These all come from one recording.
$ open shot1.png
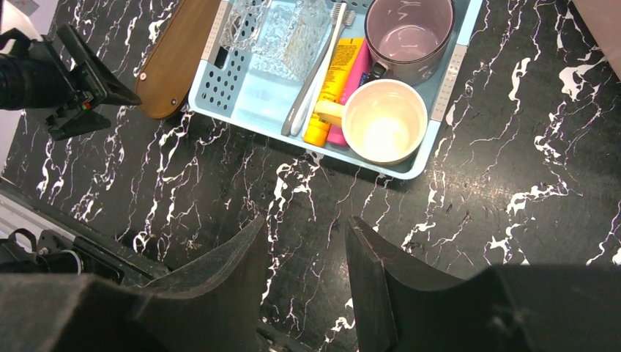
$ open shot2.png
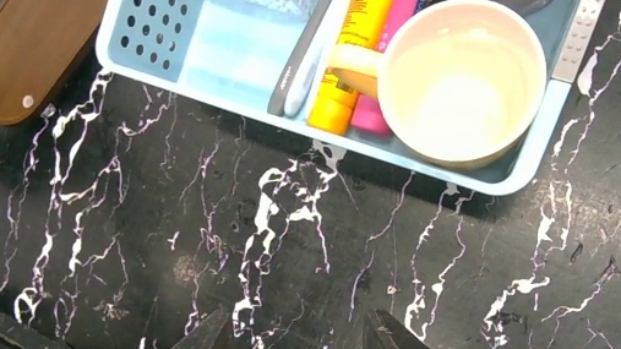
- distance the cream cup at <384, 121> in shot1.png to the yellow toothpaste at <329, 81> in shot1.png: 0.128 m.
